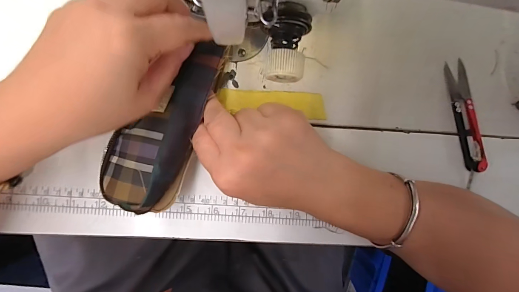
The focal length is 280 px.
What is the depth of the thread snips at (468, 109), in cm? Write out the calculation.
Edge pixels: (458, 60), (484, 171)
True size ≈ 10.7 cm
Apparent size = sqrt((484 - 458)^2 + (171 - 60)^2) = 114 px
Depth = focal length * true size / apparent size = 280 * 10.7 / 114 = 26.3 cm
